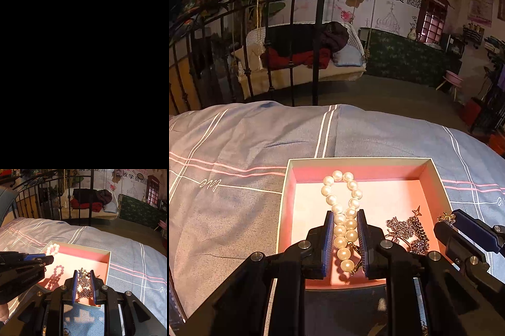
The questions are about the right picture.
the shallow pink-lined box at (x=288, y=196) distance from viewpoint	183 millimetres
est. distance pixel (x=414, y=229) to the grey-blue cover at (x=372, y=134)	194 millimetres
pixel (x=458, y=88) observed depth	1916 millimetres
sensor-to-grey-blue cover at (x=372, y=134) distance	304 millimetres
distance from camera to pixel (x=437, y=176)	184 millimetres
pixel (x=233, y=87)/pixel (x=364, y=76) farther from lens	pixel (x=364, y=76)
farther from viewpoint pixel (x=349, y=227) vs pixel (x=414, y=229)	pixel (x=414, y=229)
